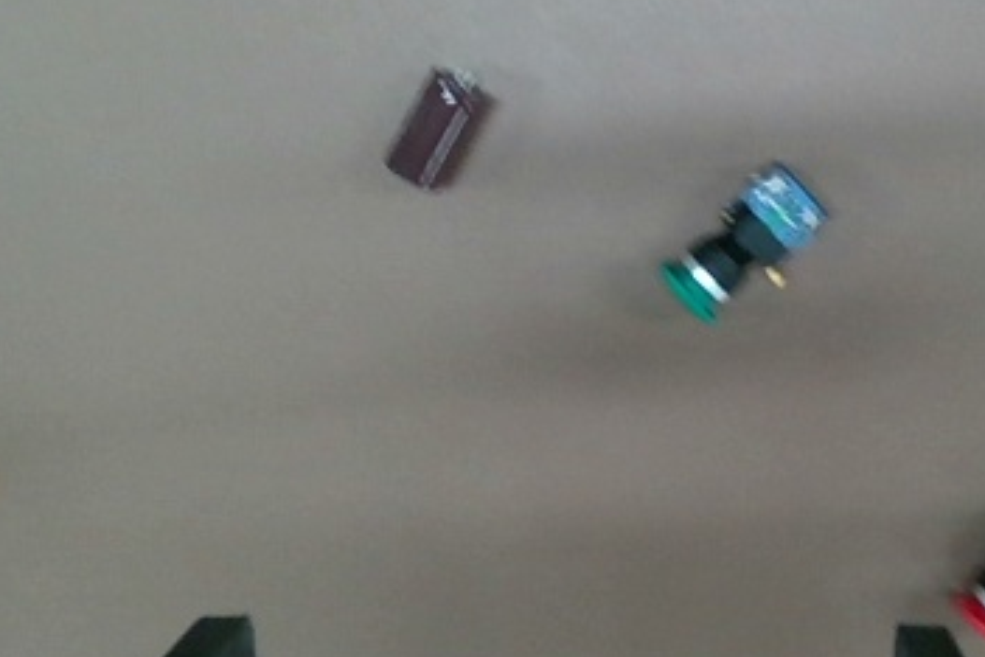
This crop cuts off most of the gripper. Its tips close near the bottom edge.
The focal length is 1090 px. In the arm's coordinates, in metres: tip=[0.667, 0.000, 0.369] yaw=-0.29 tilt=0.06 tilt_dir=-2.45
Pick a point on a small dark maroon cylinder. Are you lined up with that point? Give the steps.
Small dark maroon cylinder: at (453, 108)
Spot straight below the gripper: (651, 247)
Offset right in the image ≈ -0.089 m
Offset up in the image ≈ 0.070 m
Image right, in the arm's axes = (cos(yaw), sin(yaw)) = (cos(-0.29), sin(-0.29)) = (0.958, -0.286)
Image up, in the arm's axes = (-sin(yaw), cos(yaw)) = (0.286, 0.958)
Move = offset right * image right + offset up * image up = -0.089 * (0.958, -0.286) + 0.070 * (0.286, 0.958) = (-0.065, 0.093) m
New position = tip + move = (0.667, 0.000) + (-0.065, 0.093) = (0.602, 0.093) m
Distance to move = sqrt((-0.065)^2 + 0.093^2) = 0.113 m
Lined up (within 0.02 m)? 0.113 >= 0.02, so no
